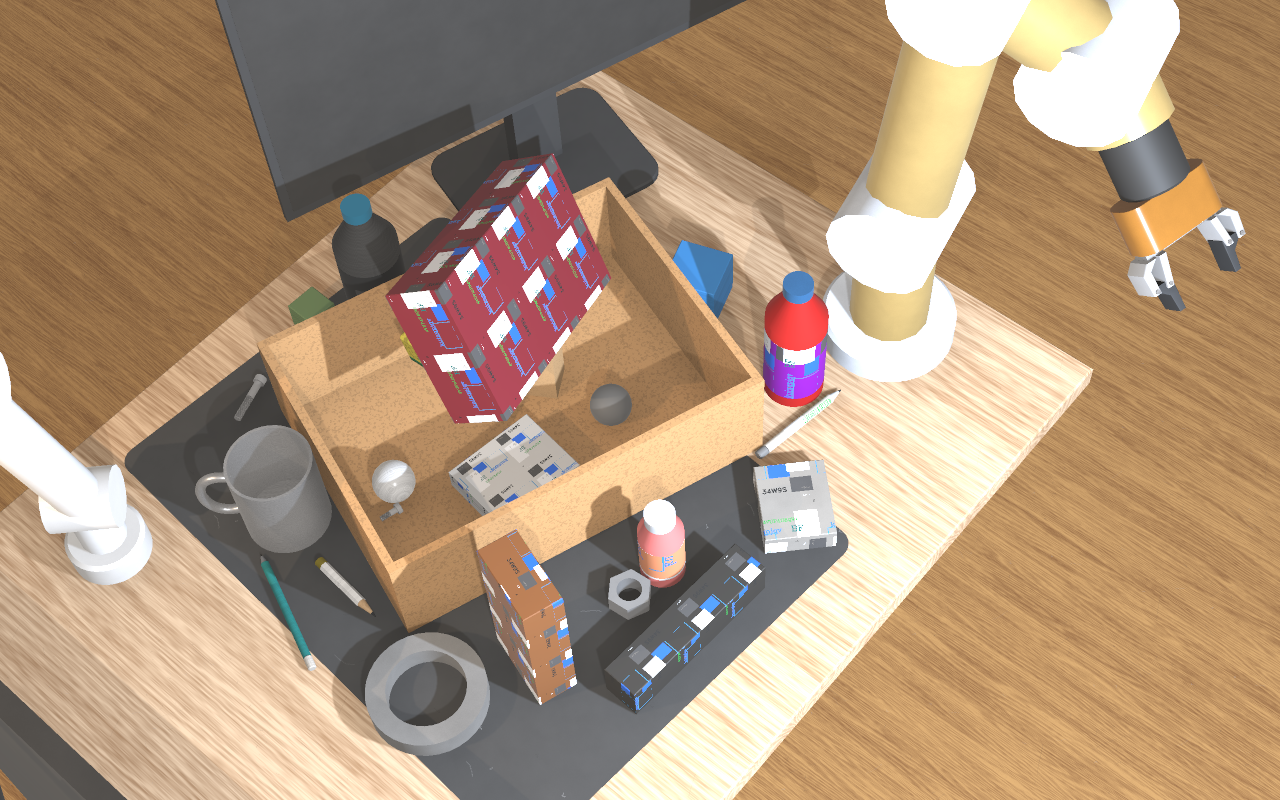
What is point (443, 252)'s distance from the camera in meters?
1.674

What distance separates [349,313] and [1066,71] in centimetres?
73.6

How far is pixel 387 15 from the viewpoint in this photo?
67.97 inches

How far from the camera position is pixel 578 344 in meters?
1.902

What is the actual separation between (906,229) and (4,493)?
1.774 m

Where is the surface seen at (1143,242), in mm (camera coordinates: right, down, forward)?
(438, -137, 1571)

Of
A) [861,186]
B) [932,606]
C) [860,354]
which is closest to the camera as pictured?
[861,186]

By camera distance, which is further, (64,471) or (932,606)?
(932,606)

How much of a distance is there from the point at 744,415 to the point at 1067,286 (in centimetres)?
142.1

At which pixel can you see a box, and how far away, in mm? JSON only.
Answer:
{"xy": [528, 616], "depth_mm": 1537}

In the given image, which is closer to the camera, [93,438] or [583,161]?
[93,438]

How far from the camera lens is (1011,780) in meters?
2.549

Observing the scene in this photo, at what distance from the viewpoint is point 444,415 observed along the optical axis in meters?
1.859

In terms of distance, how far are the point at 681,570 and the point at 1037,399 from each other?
417mm

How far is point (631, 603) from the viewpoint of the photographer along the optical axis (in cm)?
171.1

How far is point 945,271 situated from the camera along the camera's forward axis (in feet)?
10.007

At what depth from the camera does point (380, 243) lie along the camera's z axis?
180.9 centimetres

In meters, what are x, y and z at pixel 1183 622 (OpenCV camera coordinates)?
(0.805, 0.330, 2.673)
